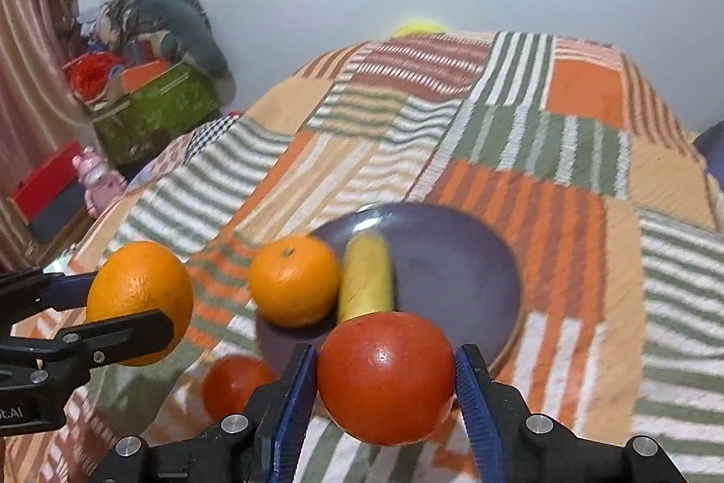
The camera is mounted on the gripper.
Estimate how far from the lens the pink toy seen at [104, 183] is. Give it in metres. Digits only. Answer: 0.765
Could a parallel gripper set to 0.07 m close around the red tomato seen at [385, 366]? Write 1 for yes and 0 for no. Answer: 1
For this image, determine the depth of the purple plate seen at [454, 272]. Give it in metres. Digits only. Answer: 0.266
